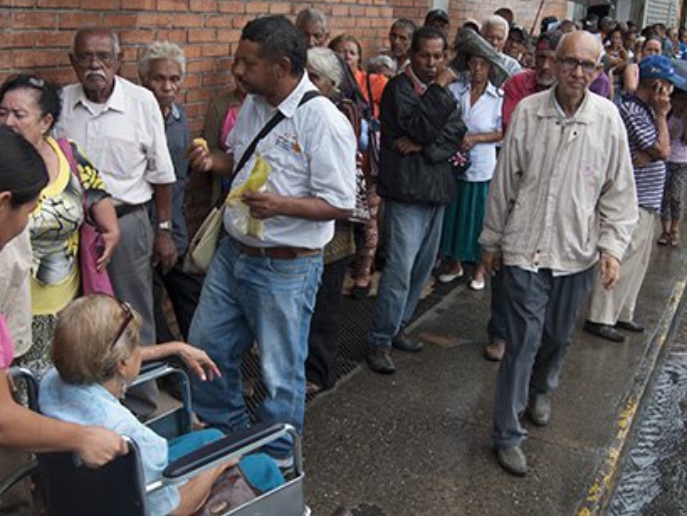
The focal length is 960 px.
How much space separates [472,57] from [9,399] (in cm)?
523

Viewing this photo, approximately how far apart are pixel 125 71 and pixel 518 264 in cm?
221

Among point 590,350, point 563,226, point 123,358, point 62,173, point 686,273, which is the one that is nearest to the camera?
point 123,358

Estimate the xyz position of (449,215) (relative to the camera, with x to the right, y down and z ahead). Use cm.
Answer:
(80, -32, 724)

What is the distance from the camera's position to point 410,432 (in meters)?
4.92

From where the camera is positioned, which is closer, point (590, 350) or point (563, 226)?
point (563, 226)

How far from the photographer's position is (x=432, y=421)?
5083 mm

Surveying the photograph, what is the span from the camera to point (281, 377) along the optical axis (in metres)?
3.91

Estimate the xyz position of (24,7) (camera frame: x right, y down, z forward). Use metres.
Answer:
(-1.41, -1.10, 4.18)

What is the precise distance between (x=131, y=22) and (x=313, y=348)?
6.36 ft

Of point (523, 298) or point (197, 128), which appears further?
point (197, 128)

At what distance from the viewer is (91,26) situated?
437cm

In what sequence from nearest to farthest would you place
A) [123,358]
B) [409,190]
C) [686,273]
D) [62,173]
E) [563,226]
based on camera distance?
[123,358]
[62,173]
[563,226]
[409,190]
[686,273]

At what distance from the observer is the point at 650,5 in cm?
2215

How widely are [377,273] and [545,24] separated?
4.39 meters

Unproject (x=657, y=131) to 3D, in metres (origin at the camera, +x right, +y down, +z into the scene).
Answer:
(2.22, -0.89, 6.84)

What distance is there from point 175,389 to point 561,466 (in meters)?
2.07

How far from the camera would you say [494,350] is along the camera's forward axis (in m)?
6.08

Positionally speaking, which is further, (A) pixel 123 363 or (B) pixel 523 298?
(B) pixel 523 298

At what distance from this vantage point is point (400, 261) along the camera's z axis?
5.51 m

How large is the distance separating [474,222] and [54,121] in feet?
13.6

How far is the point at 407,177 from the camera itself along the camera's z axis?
213 inches

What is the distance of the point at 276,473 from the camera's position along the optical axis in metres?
3.04
